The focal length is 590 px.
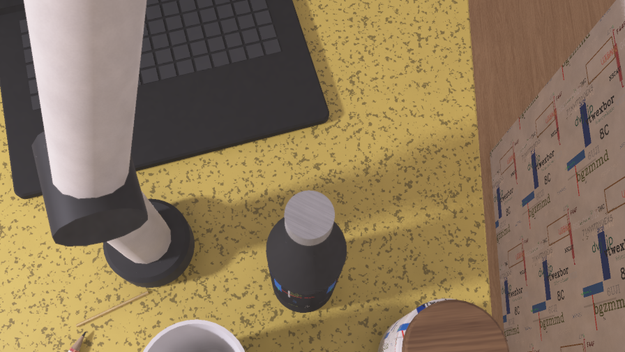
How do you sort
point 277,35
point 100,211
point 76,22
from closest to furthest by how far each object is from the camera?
point 76,22, point 100,211, point 277,35

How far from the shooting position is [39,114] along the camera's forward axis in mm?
606

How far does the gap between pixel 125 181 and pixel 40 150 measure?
0.058 meters

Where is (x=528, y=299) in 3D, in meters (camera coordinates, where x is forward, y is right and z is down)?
(1.235, 0.450, 0.258)

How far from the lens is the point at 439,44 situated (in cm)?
66.2

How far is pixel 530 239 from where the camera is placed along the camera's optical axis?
1.235 metres

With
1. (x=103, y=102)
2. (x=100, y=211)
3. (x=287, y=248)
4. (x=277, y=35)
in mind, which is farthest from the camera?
(x=277, y=35)

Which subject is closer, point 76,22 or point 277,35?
point 76,22

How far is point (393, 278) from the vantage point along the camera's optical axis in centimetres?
57.2

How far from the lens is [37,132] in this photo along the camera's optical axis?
599mm

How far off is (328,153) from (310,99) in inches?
2.37

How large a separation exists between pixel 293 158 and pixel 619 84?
58.5 centimetres

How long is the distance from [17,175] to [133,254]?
177 mm

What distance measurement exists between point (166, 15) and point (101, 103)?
1.348ft

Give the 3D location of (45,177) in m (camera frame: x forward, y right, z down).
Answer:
(0.374, -0.168, 0.001)

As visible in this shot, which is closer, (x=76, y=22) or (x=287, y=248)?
(x=76, y=22)

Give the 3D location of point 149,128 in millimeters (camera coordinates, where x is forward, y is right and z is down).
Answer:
(605, -166, -49)

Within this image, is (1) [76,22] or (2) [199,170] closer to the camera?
(1) [76,22]

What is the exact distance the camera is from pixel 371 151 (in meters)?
0.616

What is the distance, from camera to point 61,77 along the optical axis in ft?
0.821

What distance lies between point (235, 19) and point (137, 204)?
33.2 centimetres

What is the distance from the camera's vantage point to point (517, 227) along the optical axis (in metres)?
1.308

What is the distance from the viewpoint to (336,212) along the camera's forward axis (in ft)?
1.945
